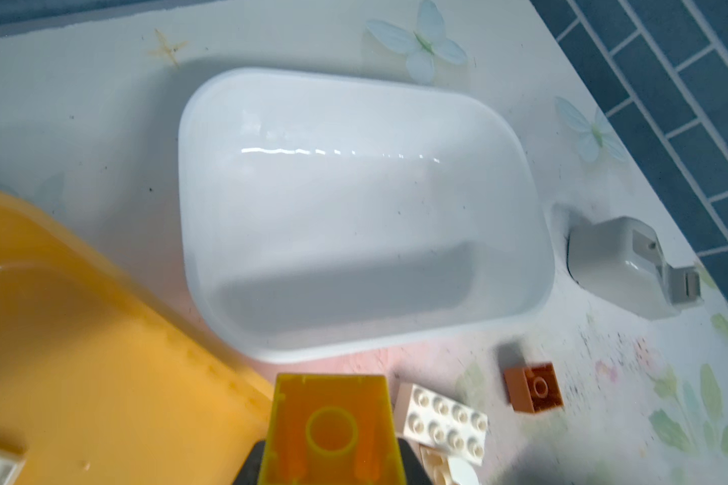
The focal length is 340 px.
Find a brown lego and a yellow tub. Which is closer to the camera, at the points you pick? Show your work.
Brown lego: at (534, 395), depth ≈ 26.7 cm
Yellow tub: at (16, 349), depth ≈ 18.5 cm
Compare the depths: 18.5 < 26.7
Closer to the camera: yellow tub
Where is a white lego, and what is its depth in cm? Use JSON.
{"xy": [437, 422], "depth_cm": 23.5}
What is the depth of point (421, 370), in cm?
26.1
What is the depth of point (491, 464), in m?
0.260
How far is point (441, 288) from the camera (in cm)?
28.4
